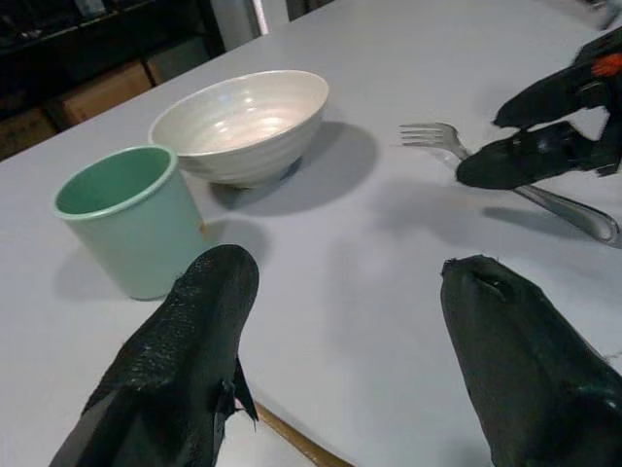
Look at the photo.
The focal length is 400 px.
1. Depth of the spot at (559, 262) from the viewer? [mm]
I'd estimate 235 mm.
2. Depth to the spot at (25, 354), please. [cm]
26.2 cm, roughly.
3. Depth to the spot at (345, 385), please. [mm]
Close to 203 mm.
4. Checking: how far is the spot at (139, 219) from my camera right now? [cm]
About 22.7 cm from the camera.
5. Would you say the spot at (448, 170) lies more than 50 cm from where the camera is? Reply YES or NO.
NO
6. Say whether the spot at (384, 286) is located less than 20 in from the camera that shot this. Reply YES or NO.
YES
